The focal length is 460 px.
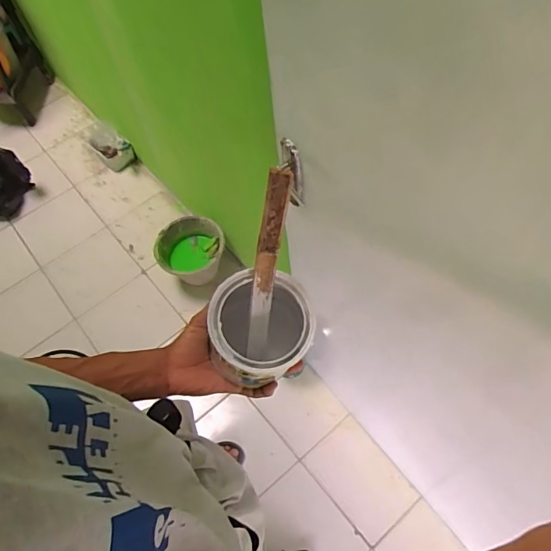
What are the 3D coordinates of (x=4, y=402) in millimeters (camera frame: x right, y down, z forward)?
(-155, 73, 264)

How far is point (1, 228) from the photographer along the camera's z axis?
209.4 cm

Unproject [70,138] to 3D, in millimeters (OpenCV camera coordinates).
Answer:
(-1076, -721, 2424)

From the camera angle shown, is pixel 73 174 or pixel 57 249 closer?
pixel 57 249

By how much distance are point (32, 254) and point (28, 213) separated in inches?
10.71

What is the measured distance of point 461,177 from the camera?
49.0 centimetres

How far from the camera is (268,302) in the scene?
478 mm

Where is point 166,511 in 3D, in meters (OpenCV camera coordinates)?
(-0.073, 0.158, 0.309)

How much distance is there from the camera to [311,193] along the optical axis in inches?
32.25

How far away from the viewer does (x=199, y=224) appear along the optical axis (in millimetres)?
1794

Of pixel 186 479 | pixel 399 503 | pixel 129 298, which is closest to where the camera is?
pixel 186 479

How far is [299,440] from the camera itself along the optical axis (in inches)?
57.50

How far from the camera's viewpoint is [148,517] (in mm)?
290

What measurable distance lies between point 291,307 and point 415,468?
99.4cm

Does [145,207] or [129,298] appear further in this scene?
[145,207]

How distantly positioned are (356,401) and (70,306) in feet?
3.97

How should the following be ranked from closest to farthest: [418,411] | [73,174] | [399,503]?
[418,411], [399,503], [73,174]

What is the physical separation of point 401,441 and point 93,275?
4.521ft

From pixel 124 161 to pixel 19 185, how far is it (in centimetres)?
47.8

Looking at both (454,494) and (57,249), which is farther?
(57,249)

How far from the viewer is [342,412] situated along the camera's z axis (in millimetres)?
1484

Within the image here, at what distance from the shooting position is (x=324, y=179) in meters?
0.79

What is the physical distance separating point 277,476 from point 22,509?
1.31 metres
